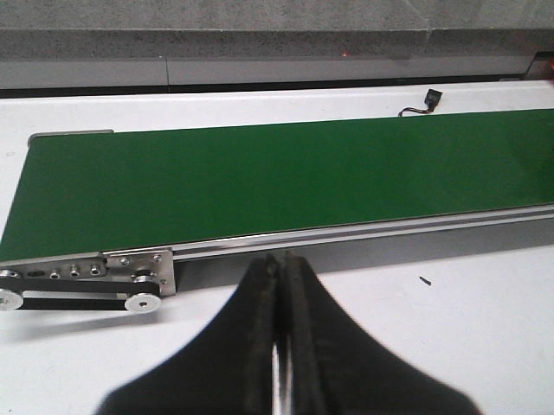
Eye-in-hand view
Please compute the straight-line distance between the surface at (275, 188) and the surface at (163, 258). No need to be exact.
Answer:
5 inches
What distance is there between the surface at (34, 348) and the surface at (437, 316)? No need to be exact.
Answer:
14 inches
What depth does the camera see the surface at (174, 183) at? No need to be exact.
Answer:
15 inches
